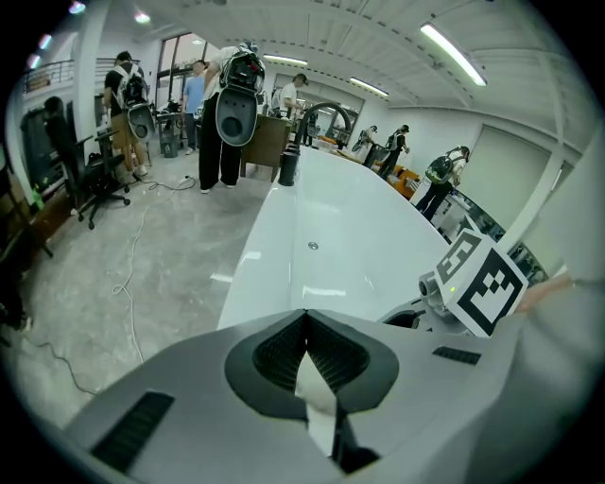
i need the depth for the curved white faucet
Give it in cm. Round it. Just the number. Can't see any curved white faucet
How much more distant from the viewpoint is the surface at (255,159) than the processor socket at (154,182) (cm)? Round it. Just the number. No processor socket visible
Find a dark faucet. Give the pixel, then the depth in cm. (345,115), 46 centimetres
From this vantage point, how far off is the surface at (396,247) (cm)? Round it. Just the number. 69
